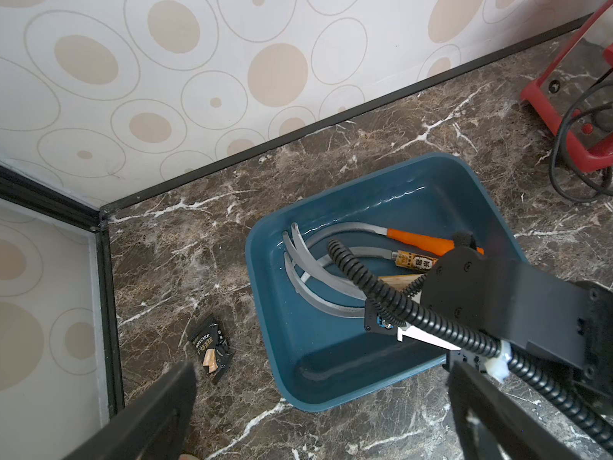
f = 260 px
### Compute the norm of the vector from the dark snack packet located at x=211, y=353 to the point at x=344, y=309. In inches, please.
8.0

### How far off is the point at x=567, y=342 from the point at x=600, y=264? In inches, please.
15.9

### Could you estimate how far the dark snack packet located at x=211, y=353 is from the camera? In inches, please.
15.1

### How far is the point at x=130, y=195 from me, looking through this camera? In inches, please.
21.3

